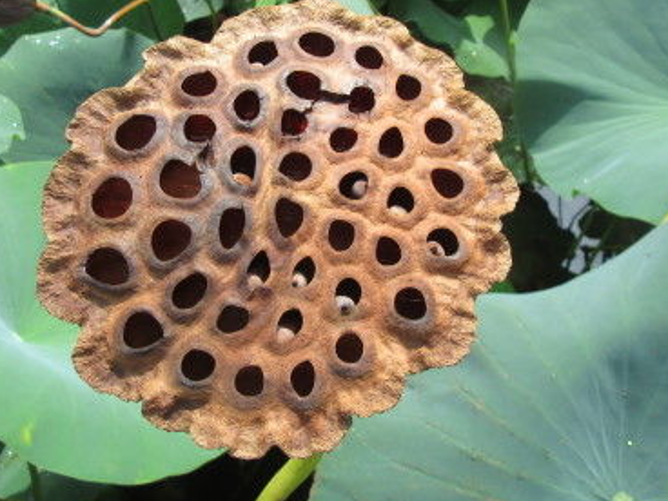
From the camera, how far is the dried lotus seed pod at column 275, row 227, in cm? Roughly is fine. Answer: The depth is 34 centimetres.
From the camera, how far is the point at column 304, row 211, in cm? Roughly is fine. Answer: The depth is 34 centimetres.
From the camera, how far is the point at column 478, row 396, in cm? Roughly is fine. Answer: The depth is 45 centimetres.
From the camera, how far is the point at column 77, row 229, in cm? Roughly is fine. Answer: The depth is 34 centimetres.
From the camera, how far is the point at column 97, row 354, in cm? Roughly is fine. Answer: The depth is 33 centimetres.
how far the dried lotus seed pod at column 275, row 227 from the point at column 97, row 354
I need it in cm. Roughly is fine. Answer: Somewhere around 5 centimetres.
